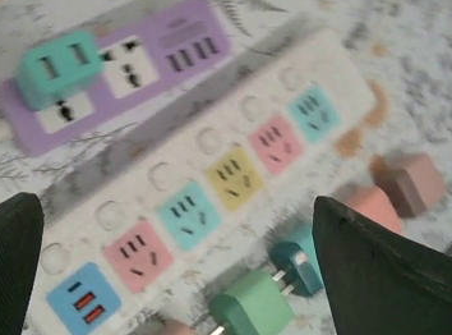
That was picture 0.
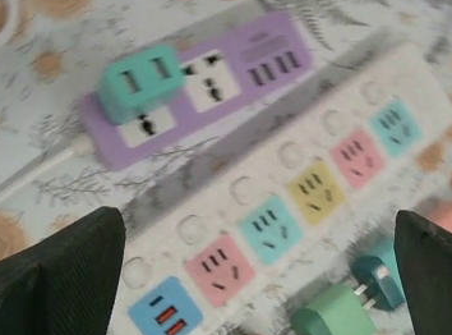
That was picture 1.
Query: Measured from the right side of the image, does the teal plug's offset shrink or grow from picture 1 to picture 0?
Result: grow
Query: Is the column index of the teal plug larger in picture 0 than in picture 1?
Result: no
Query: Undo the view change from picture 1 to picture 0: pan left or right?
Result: left
